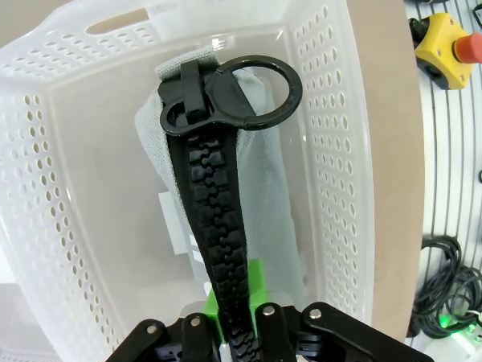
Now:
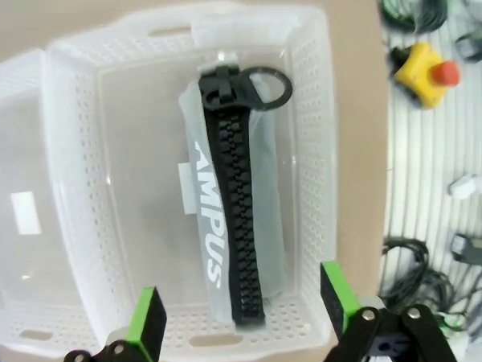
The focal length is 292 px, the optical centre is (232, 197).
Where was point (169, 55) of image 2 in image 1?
[129, 53]
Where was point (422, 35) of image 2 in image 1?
[438, 4]
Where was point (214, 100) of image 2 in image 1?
[178, 119]
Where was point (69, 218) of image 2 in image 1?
[30, 282]
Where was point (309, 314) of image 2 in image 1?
hidden
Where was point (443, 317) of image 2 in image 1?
[476, 315]
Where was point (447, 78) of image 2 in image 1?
[477, 53]
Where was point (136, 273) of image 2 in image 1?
[129, 320]
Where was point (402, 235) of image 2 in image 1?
[432, 233]
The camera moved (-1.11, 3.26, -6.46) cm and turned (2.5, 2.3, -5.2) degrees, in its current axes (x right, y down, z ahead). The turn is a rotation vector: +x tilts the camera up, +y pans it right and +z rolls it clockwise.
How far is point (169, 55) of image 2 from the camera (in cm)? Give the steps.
Match in image 1: (129, 53)
Lens distortion: too large to triangulate
Depth ~ 24.3 cm
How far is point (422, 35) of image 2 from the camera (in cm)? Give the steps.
Match in image 1: (438, 4)
Lens distortion: too large to triangulate
Depth ~ 35.6 cm
